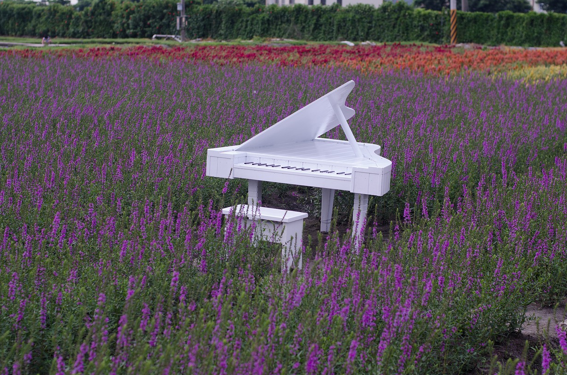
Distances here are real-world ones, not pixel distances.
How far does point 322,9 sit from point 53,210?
111 feet

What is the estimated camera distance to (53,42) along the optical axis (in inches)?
1215

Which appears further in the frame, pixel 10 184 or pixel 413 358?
pixel 10 184

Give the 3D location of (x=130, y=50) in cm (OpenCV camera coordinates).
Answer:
(-406, -364, 1803)

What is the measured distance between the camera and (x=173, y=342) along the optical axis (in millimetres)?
2281

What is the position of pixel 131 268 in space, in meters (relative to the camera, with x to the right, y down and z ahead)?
(-0.67, 0.35, 2.99)

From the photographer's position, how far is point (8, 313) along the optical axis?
8.19ft

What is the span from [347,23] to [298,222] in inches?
1306

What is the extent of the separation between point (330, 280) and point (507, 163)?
14.4ft

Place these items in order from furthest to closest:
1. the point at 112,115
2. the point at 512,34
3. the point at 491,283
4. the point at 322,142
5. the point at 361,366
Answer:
the point at 512,34
the point at 112,115
the point at 322,142
the point at 491,283
the point at 361,366

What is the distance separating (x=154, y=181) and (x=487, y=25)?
34.1m

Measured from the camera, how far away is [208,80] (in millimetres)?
10800

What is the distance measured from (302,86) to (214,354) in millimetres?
8851

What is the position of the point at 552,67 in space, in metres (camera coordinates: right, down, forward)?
(6.80, -3.04, 17.08)

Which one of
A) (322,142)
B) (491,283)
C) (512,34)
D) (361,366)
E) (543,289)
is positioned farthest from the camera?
(512,34)

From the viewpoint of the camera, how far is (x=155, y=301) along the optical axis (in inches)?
109

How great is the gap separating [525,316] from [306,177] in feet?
4.69

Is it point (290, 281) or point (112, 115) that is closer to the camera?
point (290, 281)

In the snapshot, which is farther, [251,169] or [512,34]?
[512,34]

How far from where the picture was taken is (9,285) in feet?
8.37

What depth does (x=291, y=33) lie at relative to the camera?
3560cm

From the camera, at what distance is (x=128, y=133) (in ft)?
21.2

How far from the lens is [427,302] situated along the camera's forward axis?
111 inches
